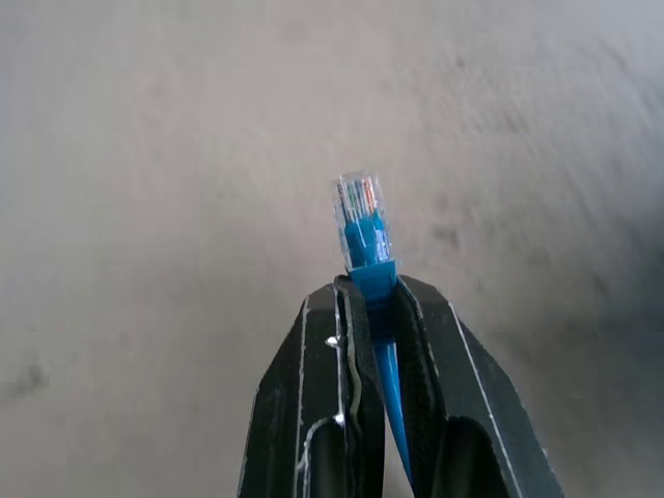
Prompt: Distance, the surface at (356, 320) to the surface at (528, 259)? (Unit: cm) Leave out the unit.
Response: 8.4

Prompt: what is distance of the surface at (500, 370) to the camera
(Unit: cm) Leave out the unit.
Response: 6.6

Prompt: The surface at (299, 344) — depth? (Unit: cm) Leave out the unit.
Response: 6.9

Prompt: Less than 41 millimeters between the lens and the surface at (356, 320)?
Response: No.

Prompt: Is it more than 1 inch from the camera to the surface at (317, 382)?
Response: Yes.

